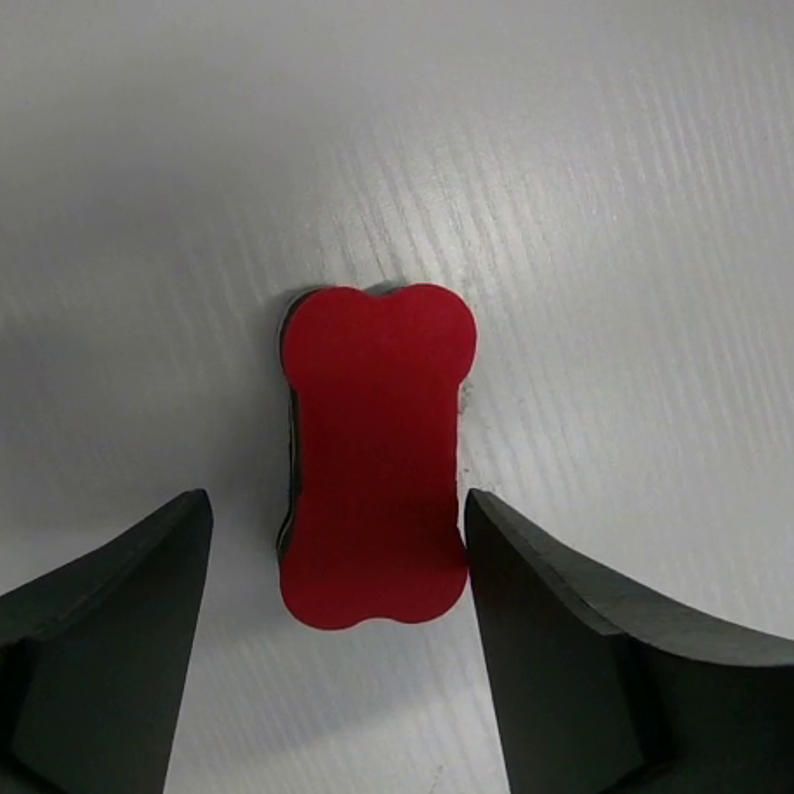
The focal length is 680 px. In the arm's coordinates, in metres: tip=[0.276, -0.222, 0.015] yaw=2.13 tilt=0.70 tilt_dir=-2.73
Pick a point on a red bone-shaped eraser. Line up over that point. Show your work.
Red bone-shaped eraser: pixel (374, 452)
Going straight down, the gripper lands at: (335, 506)
Error right in the picture ≈ 0.008 m
Error up in the picture ≈ 0.014 m
Picture right, in the arm's axes = (cos(yaw), sin(yaw)) = (cos(2.13), sin(2.13)) = (-0.531, 0.848)
Picture up, in the arm's axes = (-sin(yaw), cos(yaw)) = (-0.848, -0.531)
Move = error right × picture right + error up × picture up = 0.008 × (-0.531, 0.848) + 0.014 × (-0.848, -0.531) = (-0.016, -0.001) m
New position = tip + move = (0.276, -0.222) + (-0.016, -0.001) = (0.260, -0.223) m
Distance to move = √((-0.016)² + (-0.001)²) = 0.016 m
Lined up to begin with (within 0.02 m)? 0.016 < 0.02, so yes
